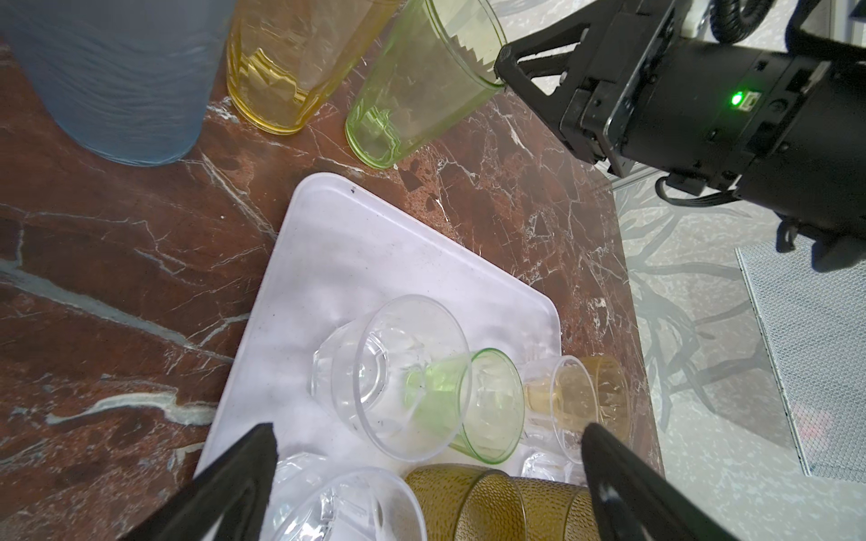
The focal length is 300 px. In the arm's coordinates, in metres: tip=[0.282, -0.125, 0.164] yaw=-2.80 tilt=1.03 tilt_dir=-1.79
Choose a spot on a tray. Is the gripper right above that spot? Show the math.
Tray: at (356, 254)
Going straight down, the gripper lands at: (282, 411)
Gap right in the picture ≈ 0.042 m
Gap up in the picture ≈ 0.116 m
Picture right, in the arm's axes = (cos(yaw), sin(yaw)) = (cos(-2.80), sin(-2.80)) = (-0.942, -0.335)
Picture up, in the arm's axes = (-sin(yaw), cos(yaw)) = (0.335, -0.942)
Move = gap right × picture right + gap up × picture up = 0.042 × (-0.942, -0.335) + 0.116 × (0.335, -0.942) = (-0.001, -0.123) m
Goal = tip + move = (0.282, -0.125) + (-0.001, -0.123) = (0.281, -0.248) m
Distance to move = √((-0.001)² + (-0.123)²) = 0.123 m
Lined up (within 0.02 m)? 0.123 ≥ 0.02, so no
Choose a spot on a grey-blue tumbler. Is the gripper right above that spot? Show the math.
Grey-blue tumbler: at (118, 61)
Going straight down, the gripper lands at: (282, 411)
Gap right in the picture ≈ -0.105 m
Gap up in the picture ≈ 0.126 m
Picture right, in the arm's axes = (cos(yaw), sin(yaw)) = (cos(-2.80), sin(-2.80)) = (-0.942, -0.335)
Picture up, in the arm's axes = (-sin(yaw), cos(yaw)) = (0.335, -0.942)
Move = gap right × picture right + gap up × picture up = -0.105 × (-0.942, -0.335) + 0.126 × (0.335, -0.942) = (0.141, -0.084) m
Goal = tip + move = (0.282, -0.125) + (0.141, -0.084) = (0.423, -0.209) m
Distance to move = √(0.141² + (-0.084)²) = 0.164 m
Lined up (within 0.02 m)? 0.164 ≥ 0.02, so no
